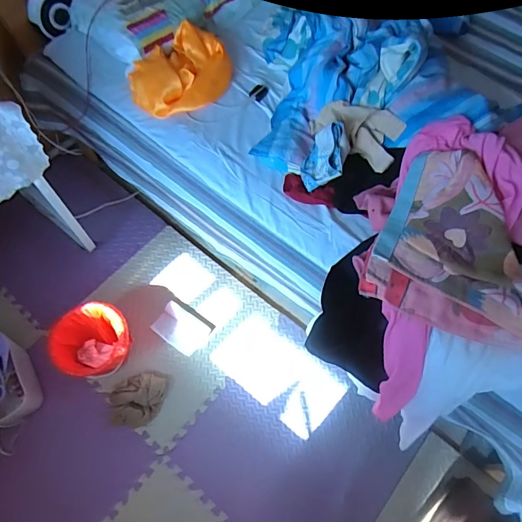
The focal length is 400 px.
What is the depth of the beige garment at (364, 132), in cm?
106.3
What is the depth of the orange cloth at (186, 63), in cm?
115.4
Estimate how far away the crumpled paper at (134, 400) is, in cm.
127.9
